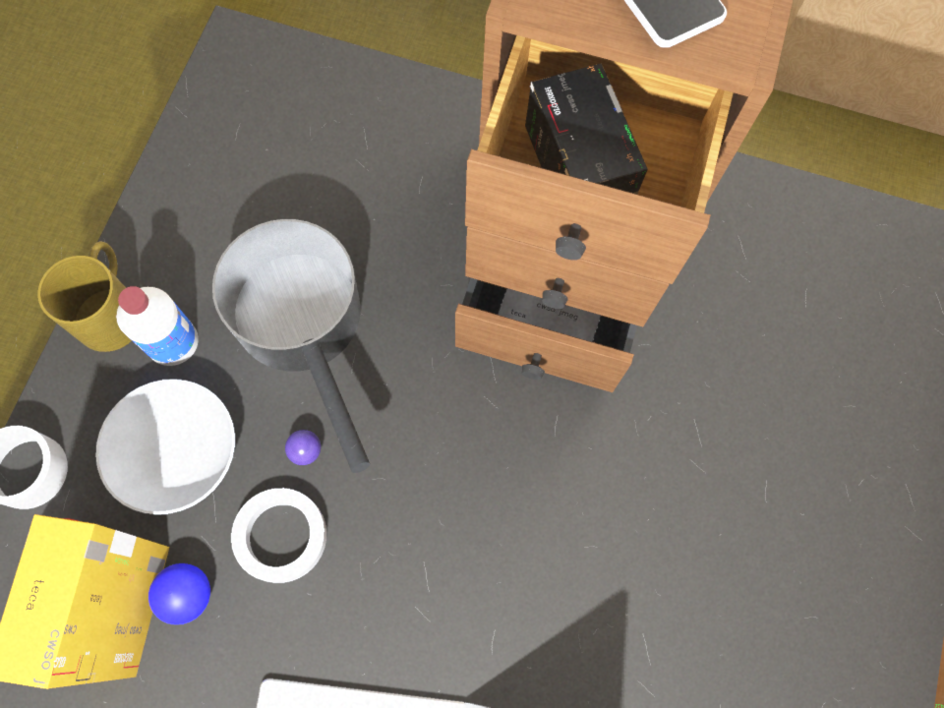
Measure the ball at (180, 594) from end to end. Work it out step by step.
Actual span ≈ 6.5 cm
Edge pixels: (159, 573), (200, 614)
Span in pixels = √((200 - 159)² + (614 - 573)²) = 58 px
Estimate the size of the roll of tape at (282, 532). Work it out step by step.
Actual span ≈ 10.6 cm
Edge pixels: (245, 569), (312, 503)
Span in pixels = √((312 - 245)² + (569 - 503)²) = 94 px
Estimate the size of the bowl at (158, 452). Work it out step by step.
Actual span ≈ 16.2 cm
Edge pixels: (114, 497), (215, 396)
Span in pixels = √((215 - 114)² + (497 - 396)²) = 143 px
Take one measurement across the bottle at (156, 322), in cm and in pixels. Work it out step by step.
Actual span ≈ 6.3 cm
Edge pixels: (136, 343), (175, 304)
Span in pixels = √((175 - 136)² + (343 - 304)²) = 55 px
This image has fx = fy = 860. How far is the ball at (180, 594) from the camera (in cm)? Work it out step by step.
Distance from the camera = focal length · actual span / span in pixels = 860 · 6.5 / 58 = 96.4 cm
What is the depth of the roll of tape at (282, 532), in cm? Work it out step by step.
Distance from the camera = focal length · actual span / span in pixels = 860 · 10.6 / 94 = 97.0 cm
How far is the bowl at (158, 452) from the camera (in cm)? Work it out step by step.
Distance from the camera = focal length · actual span / span in pixels = 860 · 16.2 / 143 = 97.4 cm
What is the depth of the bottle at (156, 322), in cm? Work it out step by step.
Distance from the camera = focal length · actual span / span in pixels = 860 · 6.3 / 55 = 98.5 cm
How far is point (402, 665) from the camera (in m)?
0.99
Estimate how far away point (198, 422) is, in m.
1.07
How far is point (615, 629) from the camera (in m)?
1.00
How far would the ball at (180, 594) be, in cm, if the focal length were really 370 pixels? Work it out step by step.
Distance from the camera = focal length · actual span / span in pixels = 370 · 6.5 / 58 = 41.5 cm
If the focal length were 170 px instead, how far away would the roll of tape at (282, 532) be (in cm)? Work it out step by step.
Distance from the camera = focal length · actual span / span in pixels = 170 · 10.6 / 94 = 19.2 cm
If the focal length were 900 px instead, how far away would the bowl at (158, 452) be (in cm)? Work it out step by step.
Distance from the camera = focal length · actual span / span in pixels = 900 · 16.2 / 143 = 102.0 cm
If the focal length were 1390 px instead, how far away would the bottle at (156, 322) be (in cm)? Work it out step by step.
Distance from the camera = focal length · actual span / span in pixels = 1390 · 6.3 / 55 = 159.2 cm
